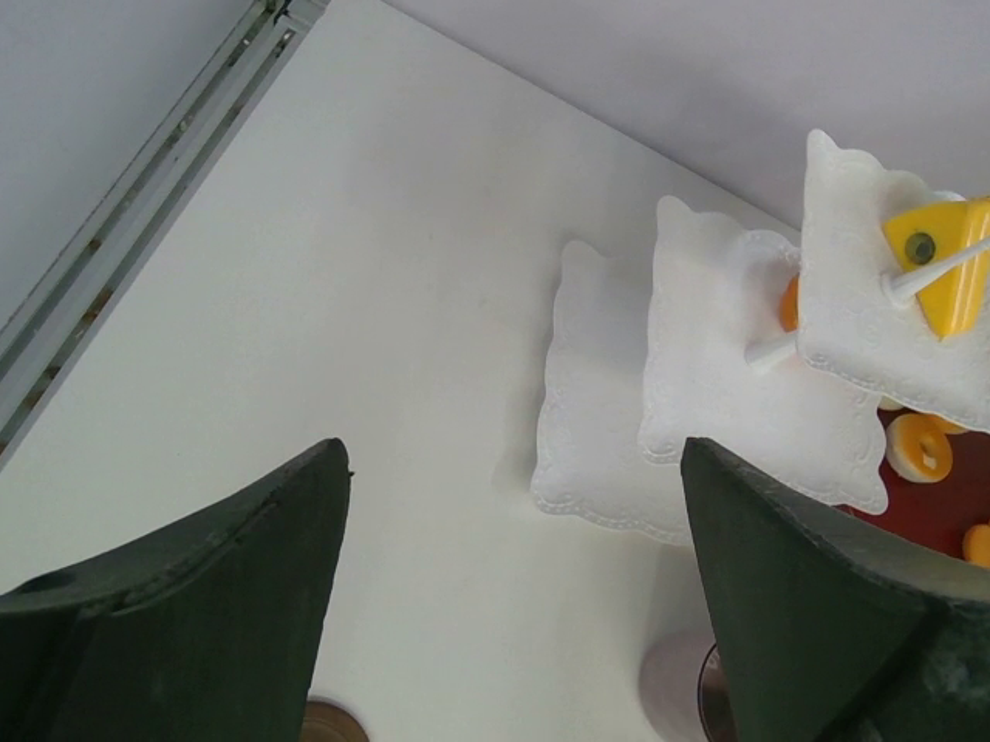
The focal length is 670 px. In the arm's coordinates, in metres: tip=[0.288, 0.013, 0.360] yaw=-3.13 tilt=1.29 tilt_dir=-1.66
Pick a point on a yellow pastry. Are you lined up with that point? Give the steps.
Yellow pastry: pixel (941, 228)
Going straight down, the gripper lands at: (352, 583)
Gap right in the image ≈ 0.259 m
Gap up in the image ≈ 0.163 m
Image right, in the arm's axes = (cos(yaw), sin(yaw)) = (cos(-3.13), sin(-3.13)) = (-1.000, -0.012)
Image up, in the arm's axes = (-sin(yaw), cos(yaw)) = (0.012, -1.000)
Move = gap right × image right + gap up × image up = 0.259 × (-1.000, -0.012) + 0.163 × (0.012, -1.000) = (-0.257, -0.166) m
New position = tip + move = (0.288, 0.013) + (-0.257, -0.166) = (0.031, -0.153) m
Length of the move = √((-0.257)² + (-0.166)²) = 0.306 m
Lined up (within 0.02 m)? 0.306 ≥ 0.02, so no
